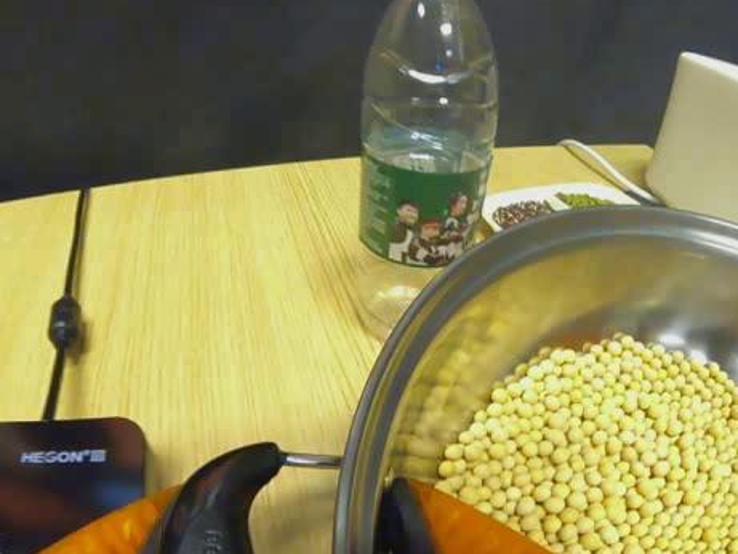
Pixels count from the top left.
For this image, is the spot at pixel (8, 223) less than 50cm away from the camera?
yes
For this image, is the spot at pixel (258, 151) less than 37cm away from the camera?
no
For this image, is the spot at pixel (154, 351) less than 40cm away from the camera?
yes
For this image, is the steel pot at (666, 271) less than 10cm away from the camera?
no
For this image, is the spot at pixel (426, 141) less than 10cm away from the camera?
no
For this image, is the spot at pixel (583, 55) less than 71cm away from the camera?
yes
